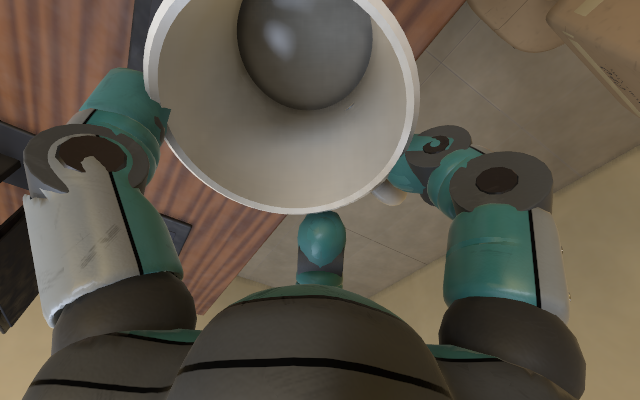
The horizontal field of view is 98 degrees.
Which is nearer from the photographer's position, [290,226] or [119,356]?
[119,356]

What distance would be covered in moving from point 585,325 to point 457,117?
121.3 centimetres

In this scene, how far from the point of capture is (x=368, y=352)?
2.9 cm

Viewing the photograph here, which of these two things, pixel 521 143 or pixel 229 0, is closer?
pixel 229 0

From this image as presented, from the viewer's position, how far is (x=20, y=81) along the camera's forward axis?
0.626 meters

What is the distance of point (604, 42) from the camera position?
426 millimetres

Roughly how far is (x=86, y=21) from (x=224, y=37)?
2.037 feet

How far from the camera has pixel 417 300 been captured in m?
2.348

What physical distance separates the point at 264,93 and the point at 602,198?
6.857ft

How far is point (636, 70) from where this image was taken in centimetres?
38.7

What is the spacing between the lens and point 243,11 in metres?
0.147

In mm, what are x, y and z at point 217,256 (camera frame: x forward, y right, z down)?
(1107, -406, 224)

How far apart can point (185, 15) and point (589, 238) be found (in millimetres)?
2090

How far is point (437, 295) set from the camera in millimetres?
2198

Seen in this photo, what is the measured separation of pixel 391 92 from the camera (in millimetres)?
110

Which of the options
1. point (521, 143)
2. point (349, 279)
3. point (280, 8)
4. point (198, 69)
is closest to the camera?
point (198, 69)

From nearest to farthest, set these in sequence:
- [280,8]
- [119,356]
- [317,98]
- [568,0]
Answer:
[119,356]
[280,8]
[317,98]
[568,0]

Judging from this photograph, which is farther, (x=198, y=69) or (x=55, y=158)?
(x=198, y=69)

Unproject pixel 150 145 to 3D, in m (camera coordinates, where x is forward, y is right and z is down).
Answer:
(0.081, -0.049, -0.016)

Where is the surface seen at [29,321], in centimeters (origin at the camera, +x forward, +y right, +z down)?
(178.5, -185.7, 77.7)

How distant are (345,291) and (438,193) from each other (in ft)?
0.196

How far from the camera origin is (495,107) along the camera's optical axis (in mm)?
1382

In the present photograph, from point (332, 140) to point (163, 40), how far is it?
0.091 metres
